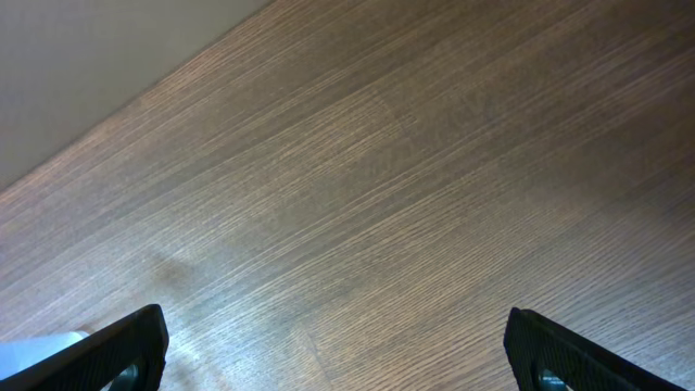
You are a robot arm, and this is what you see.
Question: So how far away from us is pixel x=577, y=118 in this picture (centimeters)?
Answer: 30.6 centimeters from the camera.

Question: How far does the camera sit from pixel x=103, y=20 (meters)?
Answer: About 0.275 meters from the camera.

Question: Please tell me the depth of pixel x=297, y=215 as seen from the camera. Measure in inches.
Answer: About 13.0 inches from the camera.

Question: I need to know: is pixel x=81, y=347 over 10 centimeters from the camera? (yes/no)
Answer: no

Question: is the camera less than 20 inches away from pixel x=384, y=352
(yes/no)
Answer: yes

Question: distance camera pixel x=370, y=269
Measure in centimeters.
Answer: Looks like 31.2 centimeters.

